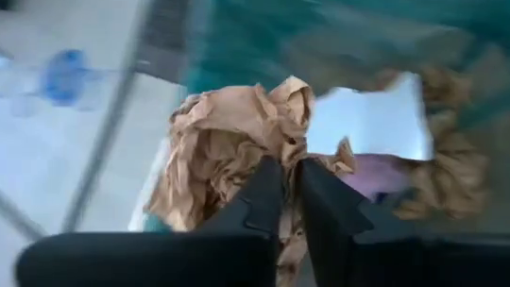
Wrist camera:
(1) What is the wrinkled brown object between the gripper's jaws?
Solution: It appears to be a crumpled piece of brown paper.
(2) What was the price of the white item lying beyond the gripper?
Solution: The price of the white item cannot be determined from the photo.
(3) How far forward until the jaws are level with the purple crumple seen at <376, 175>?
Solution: 9.6 cm
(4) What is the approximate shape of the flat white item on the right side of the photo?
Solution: The flat white item is roughly rectangular.
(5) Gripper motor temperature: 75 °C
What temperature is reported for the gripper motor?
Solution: The reported gripper motor temperature is 75 °C.
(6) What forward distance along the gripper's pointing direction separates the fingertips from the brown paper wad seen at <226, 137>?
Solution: 0.6 cm
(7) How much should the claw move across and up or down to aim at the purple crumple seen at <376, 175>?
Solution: Right: 6.9 cm, then down: 5.6 cm
